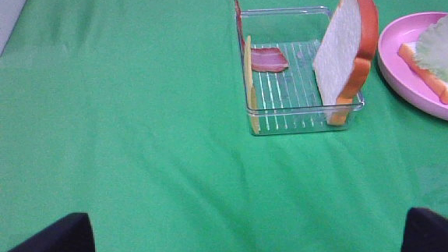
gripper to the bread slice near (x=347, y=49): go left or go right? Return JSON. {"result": "right"}
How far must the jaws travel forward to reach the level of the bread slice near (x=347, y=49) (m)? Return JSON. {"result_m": 0.32}
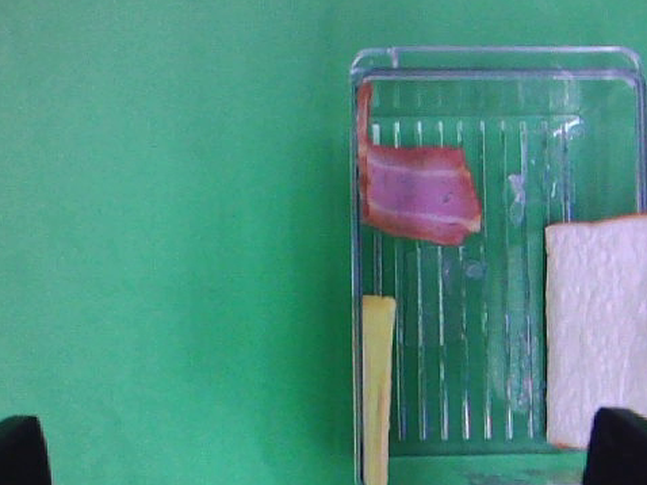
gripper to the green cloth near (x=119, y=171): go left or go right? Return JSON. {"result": "left"}
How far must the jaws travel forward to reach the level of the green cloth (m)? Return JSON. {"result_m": 0.24}
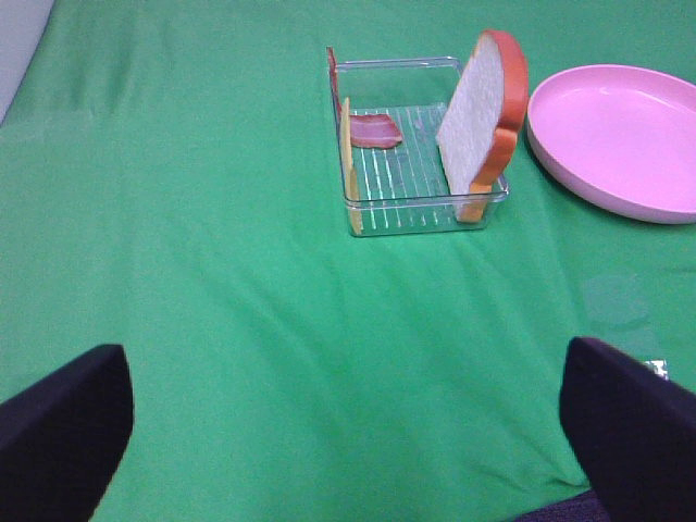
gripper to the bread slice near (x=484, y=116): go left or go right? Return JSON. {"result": "right"}
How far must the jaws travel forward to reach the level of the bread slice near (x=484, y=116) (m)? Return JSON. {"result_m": 0.32}
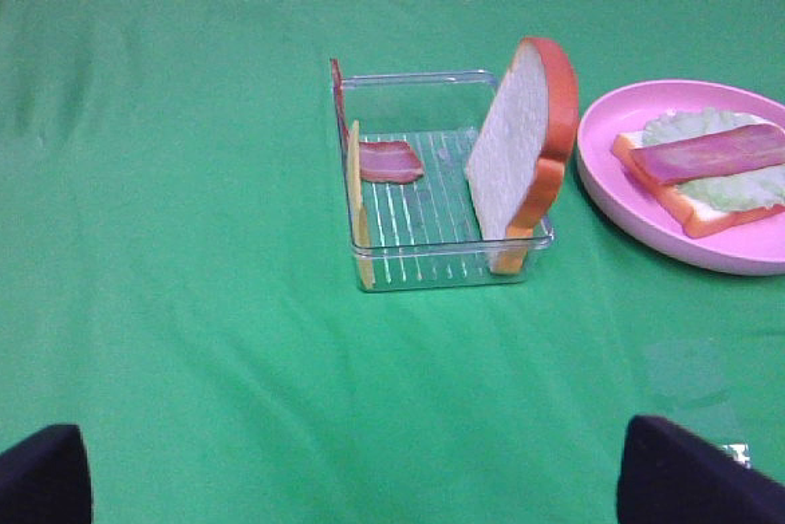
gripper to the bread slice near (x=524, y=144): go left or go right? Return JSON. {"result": "right"}
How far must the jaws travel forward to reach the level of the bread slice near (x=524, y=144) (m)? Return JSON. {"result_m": 0.32}
